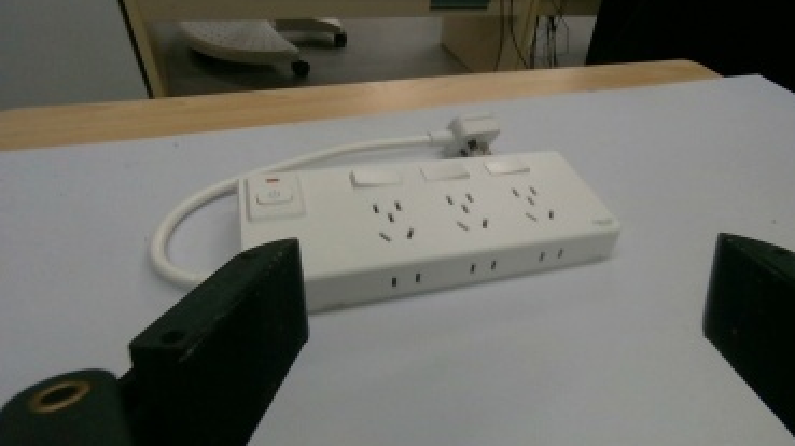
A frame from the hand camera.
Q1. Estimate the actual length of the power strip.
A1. 212 millimetres

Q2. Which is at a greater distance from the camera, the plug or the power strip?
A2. the plug

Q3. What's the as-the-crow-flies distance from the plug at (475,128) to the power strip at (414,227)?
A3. 108 millimetres

